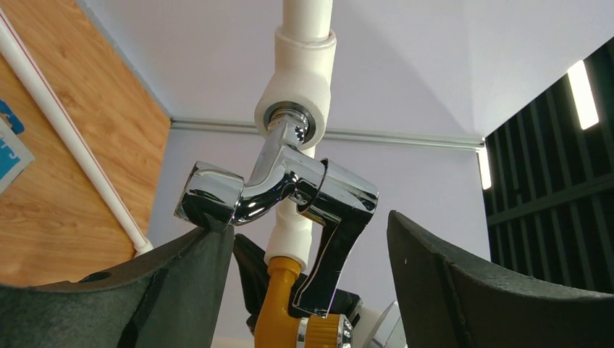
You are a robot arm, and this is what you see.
Input: Q: lateral offset of the chrome faucet seen at (278, 188) from the end effector's fingertips.
Output: 0.012 metres to the left
